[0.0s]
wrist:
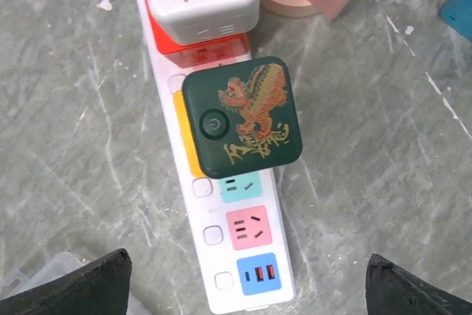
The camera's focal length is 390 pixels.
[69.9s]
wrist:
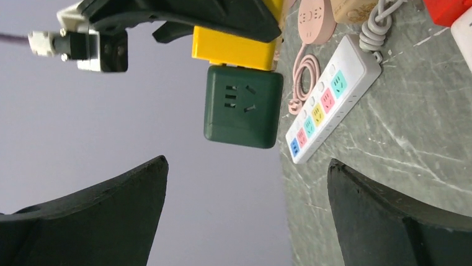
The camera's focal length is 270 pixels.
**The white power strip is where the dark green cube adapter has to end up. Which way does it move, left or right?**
Right.

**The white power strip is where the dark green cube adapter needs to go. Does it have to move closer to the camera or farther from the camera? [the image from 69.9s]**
Farther.

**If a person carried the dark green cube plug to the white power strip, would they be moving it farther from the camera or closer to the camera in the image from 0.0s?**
Farther.

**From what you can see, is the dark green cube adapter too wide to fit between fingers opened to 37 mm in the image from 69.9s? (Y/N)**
Y.

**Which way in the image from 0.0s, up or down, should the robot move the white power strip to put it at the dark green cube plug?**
Up.

